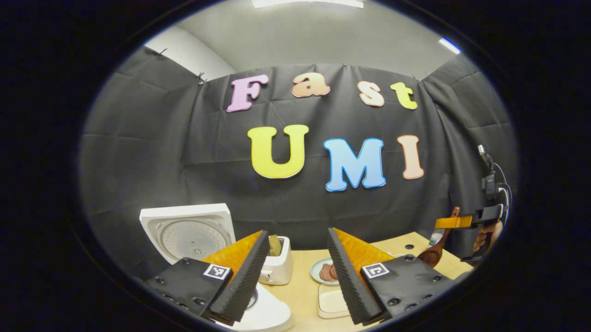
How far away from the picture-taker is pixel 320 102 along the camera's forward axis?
831 mm

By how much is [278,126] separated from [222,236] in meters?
0.728

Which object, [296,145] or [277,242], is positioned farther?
[296,145]

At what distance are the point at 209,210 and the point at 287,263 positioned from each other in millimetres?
390

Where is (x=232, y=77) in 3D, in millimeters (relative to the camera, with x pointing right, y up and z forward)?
(-517, 844, 913)

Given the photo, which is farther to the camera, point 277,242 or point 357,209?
point 357,209

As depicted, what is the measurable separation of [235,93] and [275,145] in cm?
57.6

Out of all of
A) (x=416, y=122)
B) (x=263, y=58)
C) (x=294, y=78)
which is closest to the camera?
(x=416, y=122)

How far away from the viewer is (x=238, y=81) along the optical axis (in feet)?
2.934

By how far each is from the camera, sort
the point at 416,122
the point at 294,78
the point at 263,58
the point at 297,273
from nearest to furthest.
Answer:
the point at 297,273
the point at 416,122
the point at 294,78
the point at 263,58

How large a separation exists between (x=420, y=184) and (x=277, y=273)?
0.924 metres

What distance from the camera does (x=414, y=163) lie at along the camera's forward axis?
68.0 cm

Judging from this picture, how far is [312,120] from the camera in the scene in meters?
0.832

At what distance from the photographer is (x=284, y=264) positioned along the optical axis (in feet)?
1.397

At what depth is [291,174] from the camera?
82.0 cm

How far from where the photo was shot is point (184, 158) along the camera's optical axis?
825mm

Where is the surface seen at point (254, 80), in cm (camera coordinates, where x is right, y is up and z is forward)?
(-31.1, 73.8, 88.8)

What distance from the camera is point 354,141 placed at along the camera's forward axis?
2.599 ft

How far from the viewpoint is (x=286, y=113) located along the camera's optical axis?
2.804 feet

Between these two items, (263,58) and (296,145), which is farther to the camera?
(263,58)

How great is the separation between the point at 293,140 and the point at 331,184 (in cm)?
35.8

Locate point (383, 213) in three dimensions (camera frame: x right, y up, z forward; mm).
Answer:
(531, -310, 737)

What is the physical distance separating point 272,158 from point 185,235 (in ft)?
2.139
